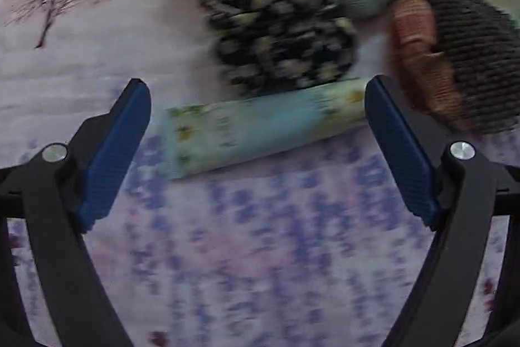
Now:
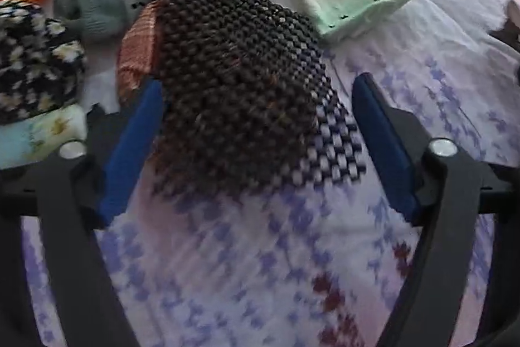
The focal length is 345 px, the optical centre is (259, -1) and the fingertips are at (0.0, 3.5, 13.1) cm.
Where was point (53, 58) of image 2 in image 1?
[339, 30]
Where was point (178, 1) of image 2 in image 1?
out of view
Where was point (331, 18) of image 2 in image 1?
[515, 15]
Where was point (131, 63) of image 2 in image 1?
[421, 36]
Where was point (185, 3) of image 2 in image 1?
out of view
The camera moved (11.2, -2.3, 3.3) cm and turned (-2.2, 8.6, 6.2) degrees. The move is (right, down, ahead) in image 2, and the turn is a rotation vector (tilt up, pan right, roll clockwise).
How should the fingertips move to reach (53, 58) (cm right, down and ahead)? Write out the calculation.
Same point in image 1: (339, 30)
Lens distortion: too large to triangulate
Depth ≈ 14.1 cm
Right of the camera ≈ -9.8 cm
Down from the camera ≈ 2.8 cm
From the fingertips = (right, down, depth) − fingertips = (-9.8, 2.8, 14.1) − (0.0, 3.5, 13.1) = (-9.8, -0.7, 1.0) cm
Between the fingers? no
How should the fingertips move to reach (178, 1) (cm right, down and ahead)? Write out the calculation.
Same point in image 1: out of view, so can't triangulate
Depth ≈ 16.2 cm
Right of the camera = (x − centre x) × depth ÷ focal length = (178 − 259) × 16.2 ÷ 345 = -3.8 cm
Down from the camera = (y − centre y) × depth ÷ focal length = (1 − (-1)) × 16.2 ÷ 345 = 0.1 cm
From the fingertips = (right, down, depth) − fingertips = (-3.8, 0.1, 16.2) − (0.0, 3.5, 13.1) = (-3.8, -3.4, 3.1) cm
Between the fingers? no
